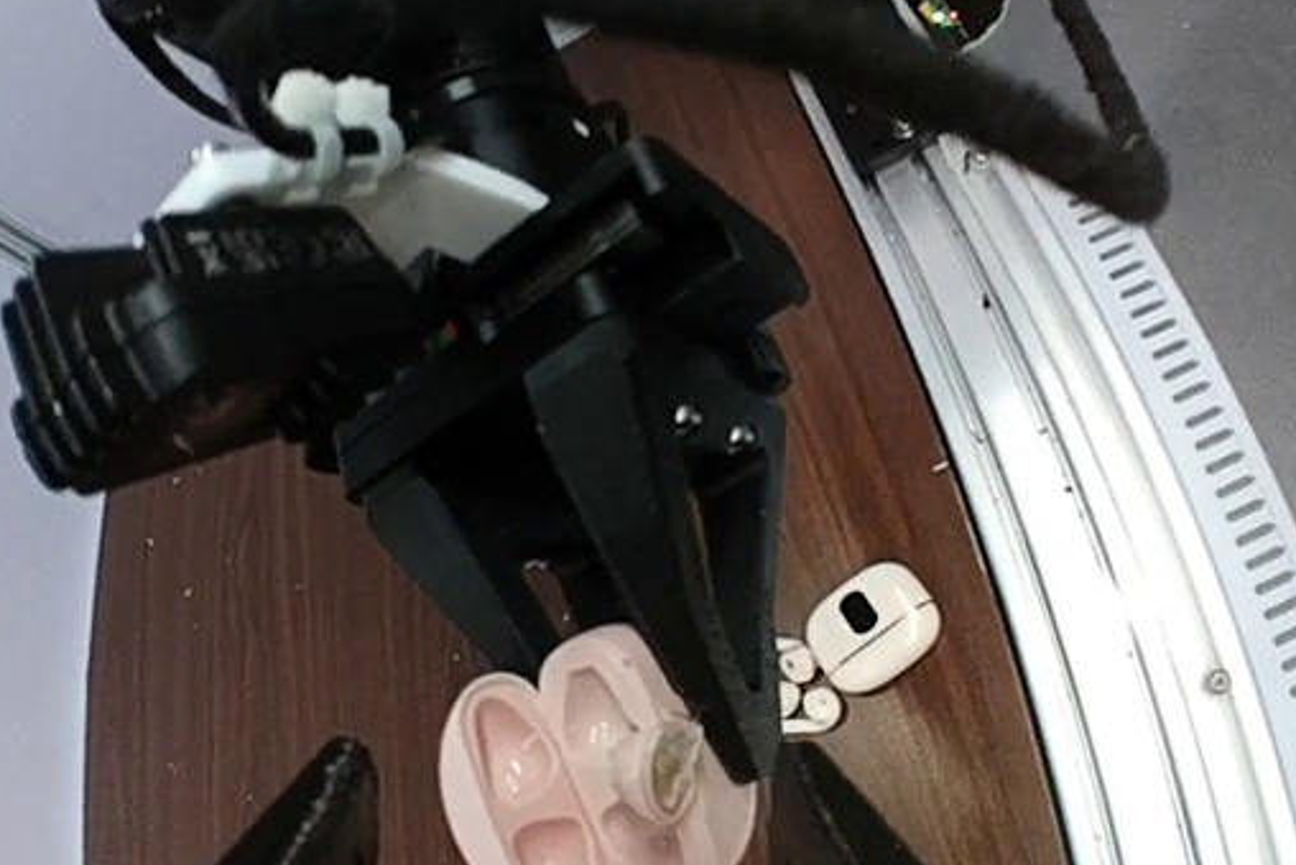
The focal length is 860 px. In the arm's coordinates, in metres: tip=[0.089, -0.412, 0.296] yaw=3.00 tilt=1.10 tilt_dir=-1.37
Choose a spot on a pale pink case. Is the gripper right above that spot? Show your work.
Pale pink case: at (554, 830)
Where the gripper would land: (709, 793)
Error right in the image ≈ -0.024 m
Error up in the image ≈ -0.006 m
Image right, in the arm's axes = (cos(yaw), sin(yaw)) = (cos(3.00), sin(3.00)) = (-0.990, 0.141)
Image up, in the arm's axes = (-sin(yaw), cos(yaw)) = (-0.141, -0.990)
Move = error right * image right + error up * image up = -0.024 * (-0.990, 0.141) + (-0.006) * (-0.141, -0.990) = (0.025, 0.003) m
Target = tip + move = (0.089, -0.412) + (0.025, 0.003) = (0.114, -0.409) m
Length of the move = sqrt(0.025^2 + 0.003^2) = 0.025 m
Lined up (within 0.02 m)? 0.025 >= 0.02, so no
